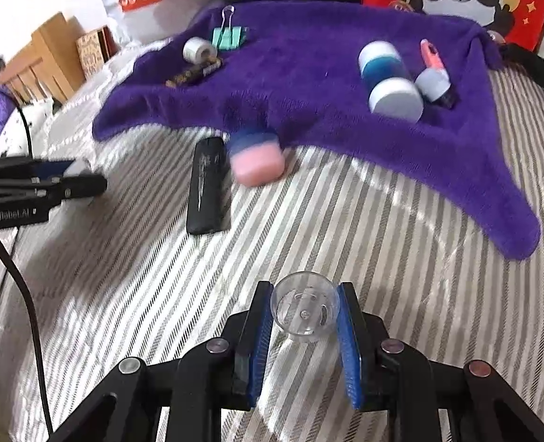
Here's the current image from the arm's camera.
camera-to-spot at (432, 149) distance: 14 centimetres
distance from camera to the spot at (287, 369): 13 centimetres
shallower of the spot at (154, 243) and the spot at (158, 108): the spot at (154, 243)
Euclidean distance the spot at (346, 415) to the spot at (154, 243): 15 centimetres
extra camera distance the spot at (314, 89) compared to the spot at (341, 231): 6 centimetres
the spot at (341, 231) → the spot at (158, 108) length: 19 centimetres
